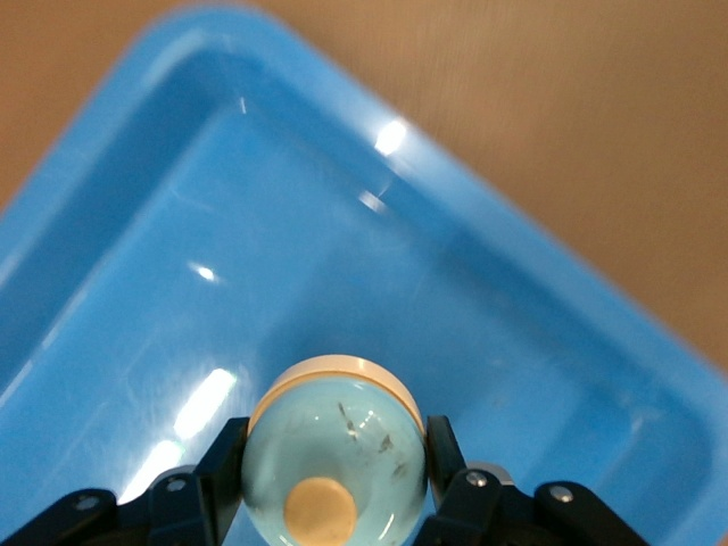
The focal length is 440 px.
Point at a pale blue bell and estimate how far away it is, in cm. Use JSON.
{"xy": [338, 461], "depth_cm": 12.3}
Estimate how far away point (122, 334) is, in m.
0.182
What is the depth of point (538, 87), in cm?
17.9
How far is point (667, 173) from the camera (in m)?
0.180
